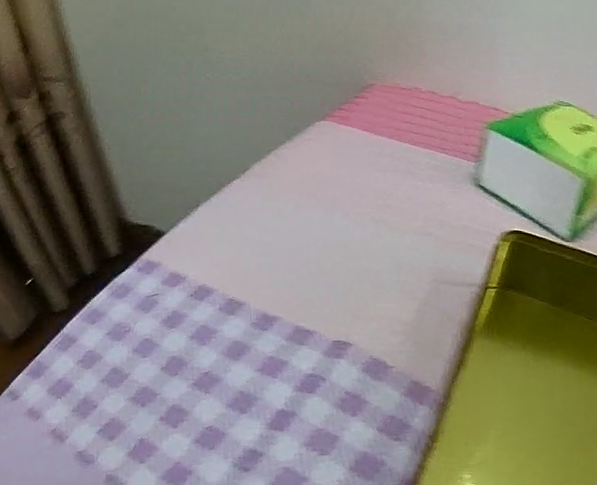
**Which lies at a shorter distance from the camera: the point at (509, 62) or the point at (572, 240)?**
The point at (572, 240) sits closer.

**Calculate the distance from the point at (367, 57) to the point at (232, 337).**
They're about 44.2 centimeters apart.

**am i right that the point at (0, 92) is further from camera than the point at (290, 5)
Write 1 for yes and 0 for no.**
1

